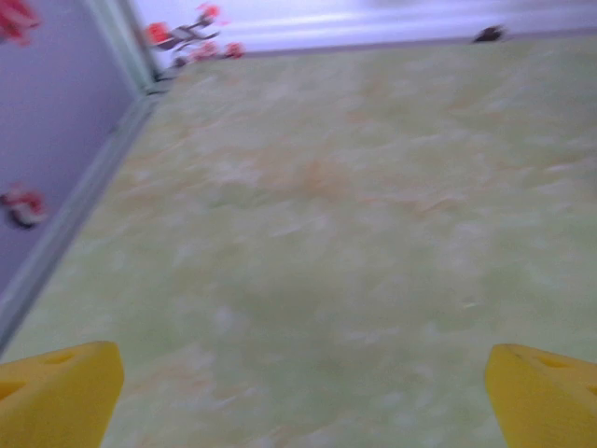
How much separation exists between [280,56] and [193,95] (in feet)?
0.354

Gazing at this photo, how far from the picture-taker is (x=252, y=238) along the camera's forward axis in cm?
24.9

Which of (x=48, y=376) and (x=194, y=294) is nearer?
(x=48, y=376)

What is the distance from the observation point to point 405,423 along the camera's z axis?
16.8 centimetres

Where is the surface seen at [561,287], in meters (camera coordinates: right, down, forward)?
(0.144, 0.035, 0.199)

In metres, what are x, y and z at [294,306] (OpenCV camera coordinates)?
(-0.002, 0.048, 0.213)

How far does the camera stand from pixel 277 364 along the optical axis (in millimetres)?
193

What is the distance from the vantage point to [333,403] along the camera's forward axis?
177mm

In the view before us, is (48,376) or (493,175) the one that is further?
(493,175)

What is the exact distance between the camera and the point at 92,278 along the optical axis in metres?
0.246

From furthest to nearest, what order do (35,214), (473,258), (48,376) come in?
(35,214) → (473,258) → (48,376)

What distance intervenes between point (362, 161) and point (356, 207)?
49 mm

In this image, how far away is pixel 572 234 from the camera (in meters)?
0.218

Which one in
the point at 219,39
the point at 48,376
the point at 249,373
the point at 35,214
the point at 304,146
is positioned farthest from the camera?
the point at 219,39

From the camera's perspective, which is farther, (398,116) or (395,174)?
(398,116)

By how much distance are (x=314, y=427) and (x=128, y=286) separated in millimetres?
147

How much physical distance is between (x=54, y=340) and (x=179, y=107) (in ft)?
0.796

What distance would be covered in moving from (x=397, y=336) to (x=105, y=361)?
0.487 ft

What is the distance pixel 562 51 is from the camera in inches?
13.45

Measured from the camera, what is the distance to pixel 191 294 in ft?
0.748

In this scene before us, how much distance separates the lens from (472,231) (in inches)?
9.04

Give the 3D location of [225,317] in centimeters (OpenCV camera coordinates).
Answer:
(-4.3, 5.5, 21.5)

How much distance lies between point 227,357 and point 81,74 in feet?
1.137
